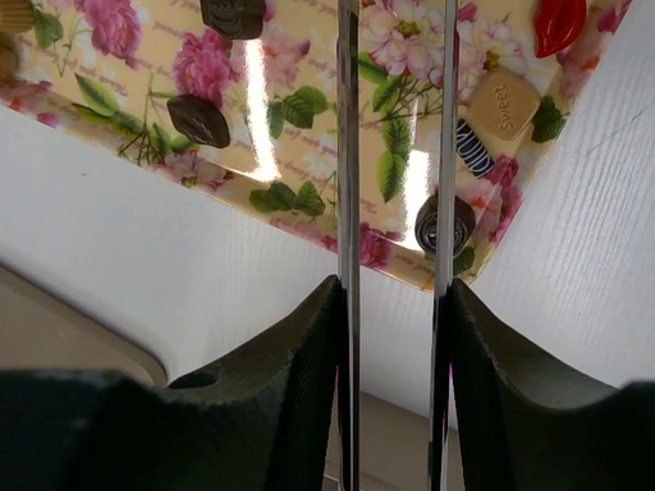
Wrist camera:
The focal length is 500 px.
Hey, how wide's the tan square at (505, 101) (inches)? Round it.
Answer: That'd be about 1 inch.
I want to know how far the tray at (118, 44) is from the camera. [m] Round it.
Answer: I'd say 0.23 metres.
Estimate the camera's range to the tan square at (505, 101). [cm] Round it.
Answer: Approximately 21 centimetres.
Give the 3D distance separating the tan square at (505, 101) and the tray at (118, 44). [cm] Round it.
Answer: I get 18 centimetres.
